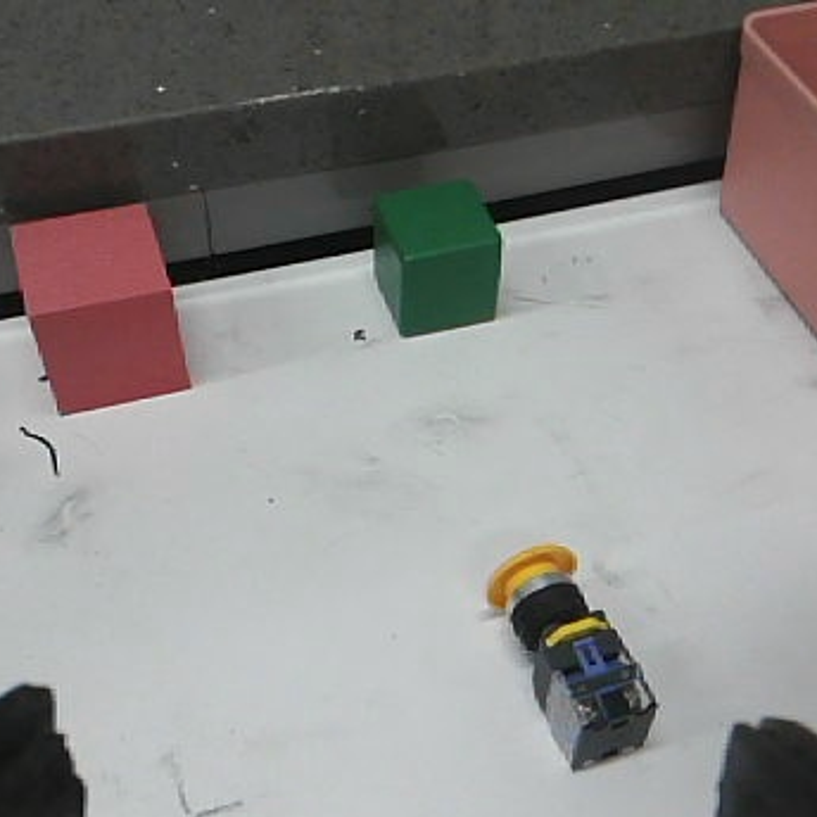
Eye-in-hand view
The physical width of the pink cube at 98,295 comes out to 5.7 cm.
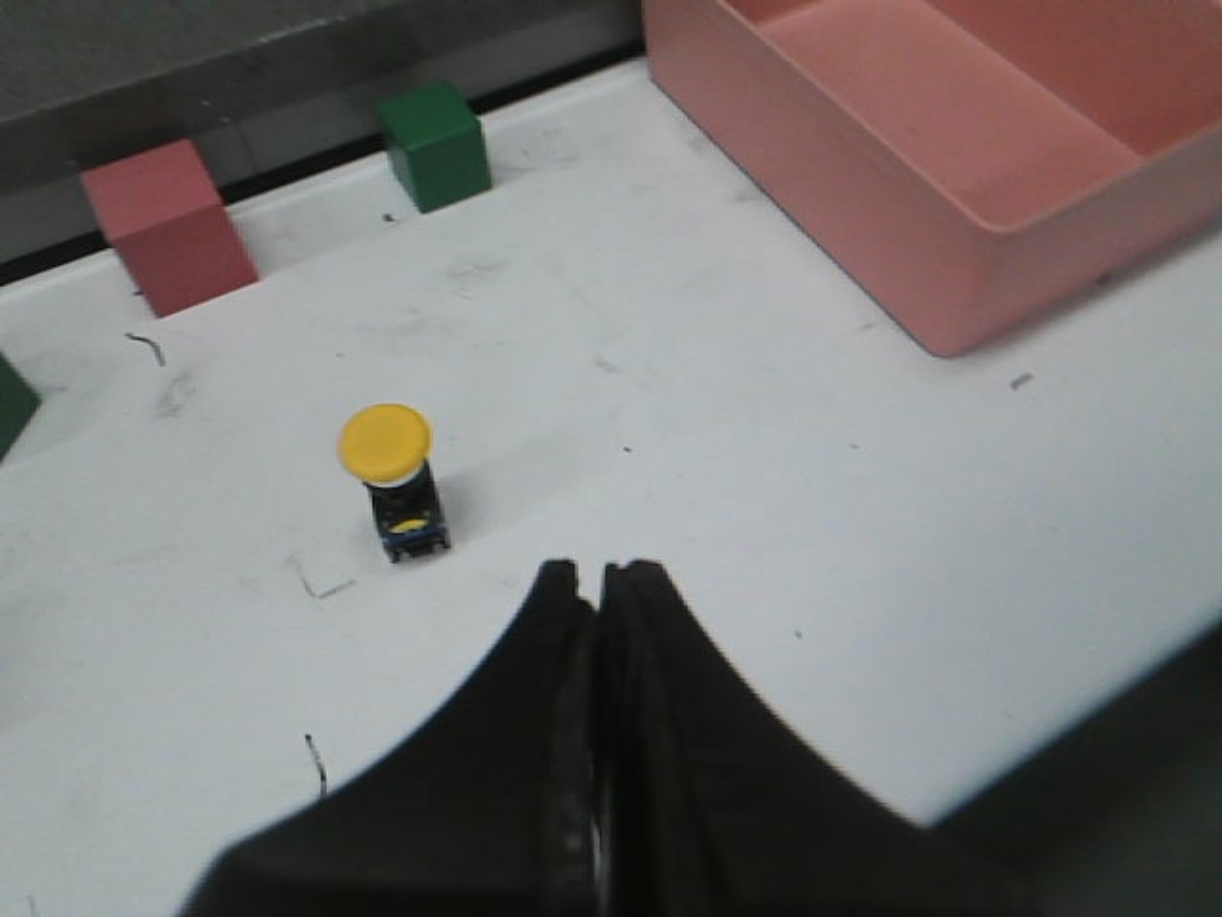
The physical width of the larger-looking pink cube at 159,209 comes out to 5.5 cm.
